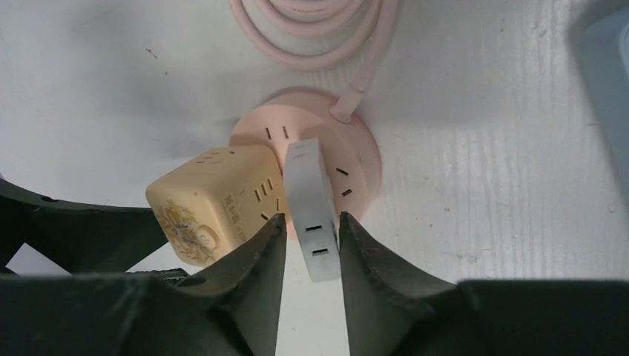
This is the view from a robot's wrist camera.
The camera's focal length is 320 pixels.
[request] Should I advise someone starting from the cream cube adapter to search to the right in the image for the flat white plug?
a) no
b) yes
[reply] b
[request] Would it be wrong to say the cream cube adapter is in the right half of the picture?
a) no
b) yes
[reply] b
